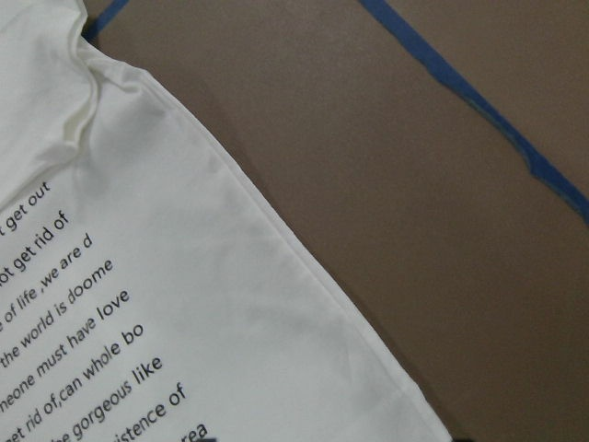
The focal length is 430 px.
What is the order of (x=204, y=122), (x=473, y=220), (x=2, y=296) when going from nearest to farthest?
(x=473, y=220)
(x=204, y=122)
(x=2, y=296)

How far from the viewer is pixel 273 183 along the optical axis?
23.8 centimetres

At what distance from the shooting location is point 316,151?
0.763ft

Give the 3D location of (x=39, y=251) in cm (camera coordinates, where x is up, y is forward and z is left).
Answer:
(-2.1, 28.1, 17.0)

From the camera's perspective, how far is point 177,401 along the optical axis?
0.239 metres

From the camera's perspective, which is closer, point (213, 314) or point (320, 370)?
point (320, 370)

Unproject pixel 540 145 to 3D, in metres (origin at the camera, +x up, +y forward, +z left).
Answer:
(0.035, 0.199, -0.115)

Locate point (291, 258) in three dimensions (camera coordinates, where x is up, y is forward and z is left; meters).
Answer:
(-0.021, 0.227, 0.002)

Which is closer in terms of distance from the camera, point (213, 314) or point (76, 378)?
point (213, 314)

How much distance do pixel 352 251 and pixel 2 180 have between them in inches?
9.86

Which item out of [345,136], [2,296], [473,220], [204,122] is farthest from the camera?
[2,296]

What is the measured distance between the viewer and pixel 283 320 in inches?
8.87

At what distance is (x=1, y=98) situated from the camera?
0.305 metres

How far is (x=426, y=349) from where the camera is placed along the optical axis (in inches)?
8.06

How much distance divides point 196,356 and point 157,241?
7.1cm

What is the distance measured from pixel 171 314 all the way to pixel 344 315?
10.2cm

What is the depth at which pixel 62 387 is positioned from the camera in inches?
10.42

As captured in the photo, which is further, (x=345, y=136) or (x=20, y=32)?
(x=20, y=32)

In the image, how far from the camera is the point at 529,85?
203 millimetres

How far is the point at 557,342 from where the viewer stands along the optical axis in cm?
18.8

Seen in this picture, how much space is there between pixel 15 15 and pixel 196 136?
19.1 cm

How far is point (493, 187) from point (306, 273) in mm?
101

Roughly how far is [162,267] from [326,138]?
12.2cm
